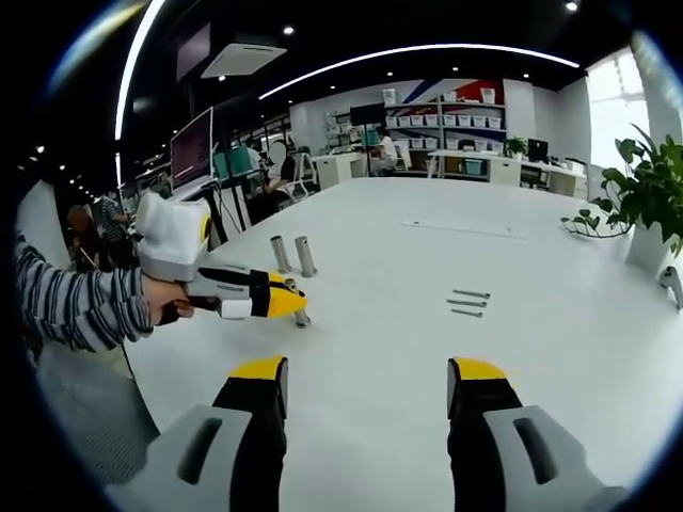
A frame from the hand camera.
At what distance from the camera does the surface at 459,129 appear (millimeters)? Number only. 3927
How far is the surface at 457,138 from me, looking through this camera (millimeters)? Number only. 4037
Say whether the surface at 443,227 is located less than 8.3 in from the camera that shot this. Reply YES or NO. NO
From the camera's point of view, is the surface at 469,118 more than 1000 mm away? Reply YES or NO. YES
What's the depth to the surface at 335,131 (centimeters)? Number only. 522.5
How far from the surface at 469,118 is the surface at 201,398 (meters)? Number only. 5.372
